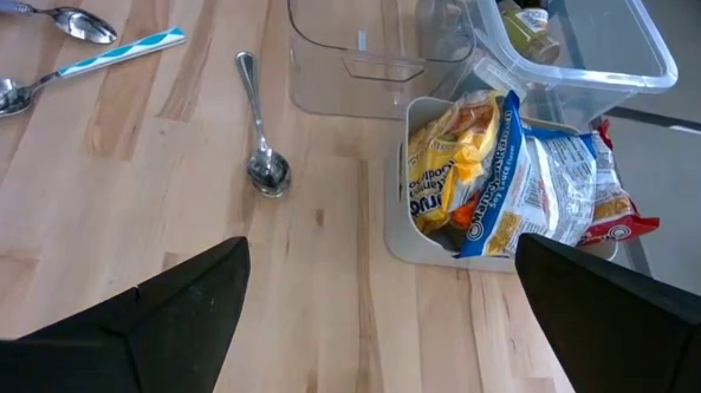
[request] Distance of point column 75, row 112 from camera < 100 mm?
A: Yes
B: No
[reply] B
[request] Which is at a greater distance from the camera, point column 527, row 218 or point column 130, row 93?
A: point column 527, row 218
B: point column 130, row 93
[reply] B
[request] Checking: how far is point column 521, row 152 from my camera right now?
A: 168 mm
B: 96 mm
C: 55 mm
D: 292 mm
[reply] D
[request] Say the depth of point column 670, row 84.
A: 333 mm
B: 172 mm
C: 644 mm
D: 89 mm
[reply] A
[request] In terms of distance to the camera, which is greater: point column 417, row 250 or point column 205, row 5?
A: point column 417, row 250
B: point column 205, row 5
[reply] B
